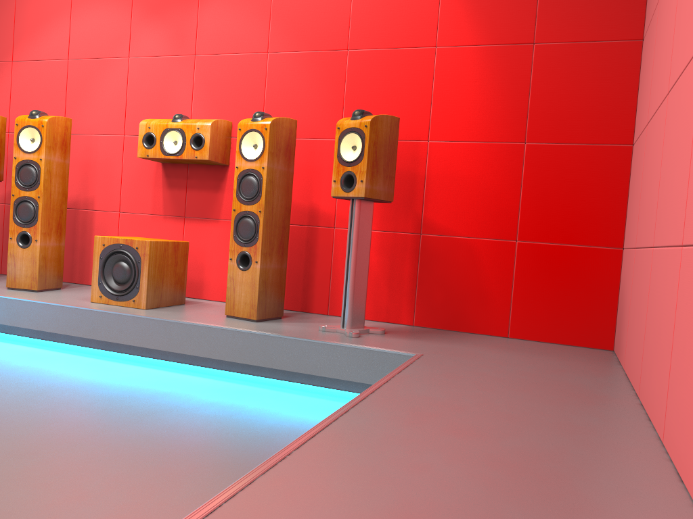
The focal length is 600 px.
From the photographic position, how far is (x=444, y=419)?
5.17 ft

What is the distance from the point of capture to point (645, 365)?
1.90m

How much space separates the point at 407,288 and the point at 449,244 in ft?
1.07

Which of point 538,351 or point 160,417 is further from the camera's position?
point 538,351

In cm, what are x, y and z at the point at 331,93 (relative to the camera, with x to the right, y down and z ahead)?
(-8, -94, 340)

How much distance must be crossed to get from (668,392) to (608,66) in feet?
6.43

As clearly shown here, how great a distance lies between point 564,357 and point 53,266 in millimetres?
2889

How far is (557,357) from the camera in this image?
2625 mm

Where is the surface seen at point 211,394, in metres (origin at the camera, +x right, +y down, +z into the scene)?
(-0.57, 0.57, 2.54)

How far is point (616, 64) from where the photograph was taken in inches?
114

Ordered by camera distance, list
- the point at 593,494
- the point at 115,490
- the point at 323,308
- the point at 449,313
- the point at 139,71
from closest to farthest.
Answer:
the point at 593,494 < the point at 115,490 < the point at 449,313 < the point at 323,308 < the point at 139,71

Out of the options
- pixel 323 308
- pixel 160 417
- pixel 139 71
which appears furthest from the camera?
pixel 139 71

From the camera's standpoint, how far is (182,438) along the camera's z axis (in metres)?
1.99

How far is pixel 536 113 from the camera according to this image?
303cm

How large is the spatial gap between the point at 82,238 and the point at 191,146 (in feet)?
3.81

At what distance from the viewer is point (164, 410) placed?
2.27 m

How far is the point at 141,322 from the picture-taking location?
290cm

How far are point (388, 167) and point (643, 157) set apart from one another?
1.09m

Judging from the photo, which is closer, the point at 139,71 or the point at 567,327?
the point at 567,327

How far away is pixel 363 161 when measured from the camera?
2.73 metres

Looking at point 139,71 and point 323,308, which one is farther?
point 139,71

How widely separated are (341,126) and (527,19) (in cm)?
113

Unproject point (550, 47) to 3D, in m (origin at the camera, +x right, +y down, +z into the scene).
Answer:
(1.02, -1.06, 3.00)
